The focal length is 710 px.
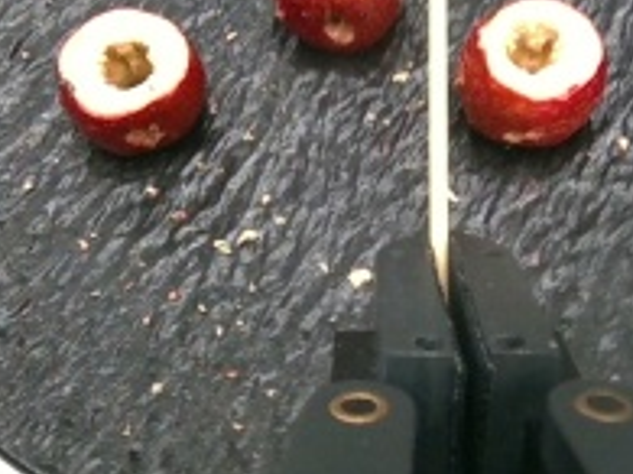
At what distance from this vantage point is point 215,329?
0.14 metres

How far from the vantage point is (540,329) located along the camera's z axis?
74mm

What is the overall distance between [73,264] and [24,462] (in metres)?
0.04

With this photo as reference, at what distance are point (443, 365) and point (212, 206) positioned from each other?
9.2 centimetres

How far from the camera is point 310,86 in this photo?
0.542ft

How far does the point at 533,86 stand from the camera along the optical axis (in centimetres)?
13.9

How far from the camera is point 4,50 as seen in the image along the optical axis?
166 mm

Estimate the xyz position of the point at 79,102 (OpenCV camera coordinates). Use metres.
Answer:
(-0.047, -0.027, 0.145)

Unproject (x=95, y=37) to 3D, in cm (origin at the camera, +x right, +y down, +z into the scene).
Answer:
(-4.6, -4.2, 15.1)

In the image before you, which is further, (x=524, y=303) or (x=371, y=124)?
(x=371, y=124)

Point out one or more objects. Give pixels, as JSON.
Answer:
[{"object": "thin wooden skewer", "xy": [439, 60]}]

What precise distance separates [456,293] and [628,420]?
1.13 inches

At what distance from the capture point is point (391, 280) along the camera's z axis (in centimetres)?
8.8

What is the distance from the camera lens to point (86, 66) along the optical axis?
14.8 cm

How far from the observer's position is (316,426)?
2.56 inches

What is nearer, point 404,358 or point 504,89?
point 404,358

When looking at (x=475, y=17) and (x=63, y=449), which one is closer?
(x=63, y=449)

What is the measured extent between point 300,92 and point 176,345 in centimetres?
6.5
